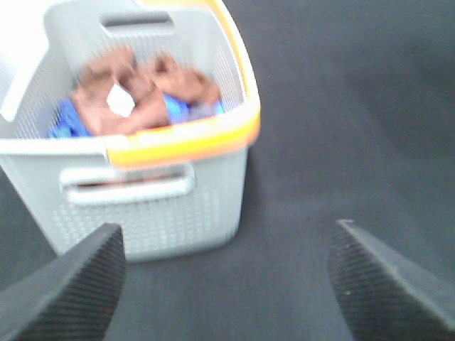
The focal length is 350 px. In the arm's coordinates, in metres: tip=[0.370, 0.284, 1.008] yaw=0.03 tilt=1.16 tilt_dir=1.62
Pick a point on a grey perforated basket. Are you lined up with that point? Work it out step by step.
Grey perforated basket: at (163, 205)
Going straight down, the gripper lands: below the image
Offset right in the image: about -0.067 m
Offset up in the image: about 0.160 m
Image right, in the arm's axes = (cos(yaw), sin(yaw)) = (cos(0.03), sin(0.03)) = (1.000, 0.030)
Image up, in the arm's axes = (-sin(yaw), cos(yaw)) = (-0.030, 1.000)
Move = offset right * image right + offset up * image up = -0.067 * (1.000, 0.030) + 0.160 * (-0.030, 1.000) = (-0.072, 0.158) m
New position = tip + move = (0.370, 0.284) + (-0.072, 0.158) = (0.298, 0.442) m
Distance to move = sqrt((-0.072)^2 + 0.158^2) = 0.174 m
Lined up (within 0.02 m)? 0.174 >= 0.02, so no
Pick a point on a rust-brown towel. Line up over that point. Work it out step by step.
Rust-brown towel: at (142, 95)
Going straight down, the gripper lands: below the image
Offset right in the image: about -0.128 m
Offset up in the image: about 0.380 m
Image right, in the arm's axes = (cos(yaw), sin(yaw)) = (cos(0.03), sin(0.03)) = (1.000, 0.030)
Image up, in the arm's axes = (-sin(yaw), cos(yaw)) = (-0.030, 1.000)
Move = offset right * image right + offset up * image up = -0.128 * (1.000, 0.030) + 0.380 * (-0.030, 1.000) = (-0.139, 0.376) m
New position = tip + move = (0.370, 0.284) + (-0.139, 0.376) = (0.231, 0.660) m
Distance to move = sqrt((-0.139)^2 + 0.376^2) = 0.401 m
Lined up before the move (within 0.02 m)? 0.401 >= 0.02, so no
